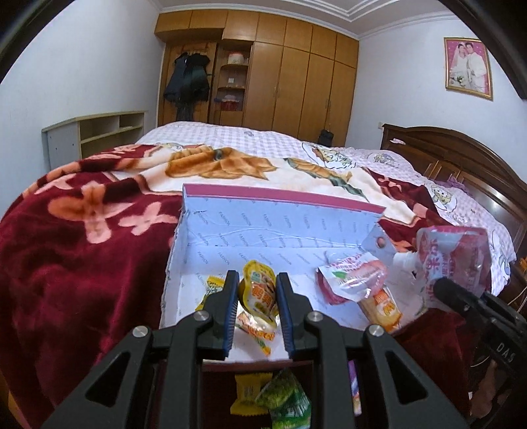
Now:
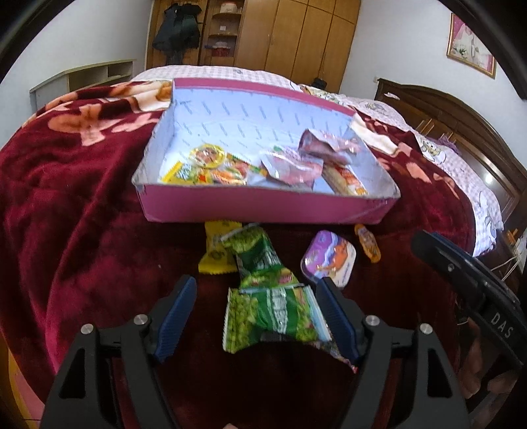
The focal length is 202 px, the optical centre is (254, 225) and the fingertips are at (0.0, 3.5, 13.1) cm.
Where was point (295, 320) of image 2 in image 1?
out of view
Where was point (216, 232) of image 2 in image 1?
[248, 385]
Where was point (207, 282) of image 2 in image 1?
[238, 423]
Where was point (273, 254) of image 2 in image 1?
[303, 402]
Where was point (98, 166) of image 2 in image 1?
[108, 288]
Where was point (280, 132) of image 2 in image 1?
[306, 239]
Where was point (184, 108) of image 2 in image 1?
[198, 218]
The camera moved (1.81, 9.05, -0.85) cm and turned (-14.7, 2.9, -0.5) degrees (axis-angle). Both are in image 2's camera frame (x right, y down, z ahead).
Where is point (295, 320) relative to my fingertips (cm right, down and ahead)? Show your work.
Same point in image 1: out of view, so can't triangulate
Depth by eye ≈ 11.9 cm
Right of the camera ≈ 2.7 cm
Down from the camera ≈ 6.2 cm
Offset = (right, down, depth) - fingertips = (2.7, 6.2, 11.9) - (0.0, 3.5, 13.1) = (2.7, 2.7, -1.2) cm
Would closing now pinch that exact spot? no
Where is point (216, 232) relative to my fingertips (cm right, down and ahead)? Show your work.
Same point in image 1: (248, 385)
Lens distortion: too large to triangulate
Depth by eye ≈ 17.0 cm
Right of the camera = (x - centre x) × depth / focal length = (216 - 254) × 17.0 / 202 = -3.2 cm
Down from the camera = (y - centre y) × depth / focal length = (232 - 225) × 17.0 / 202 = 0.6 cm
Offset = (right, down, depth) - fingertips = (-3.2, 0.6, 17.0) - (0.0, 3.5, 13.1) = (-3.2, -2.9, 3.9) cm
Would closing now pinch that exact spot? no
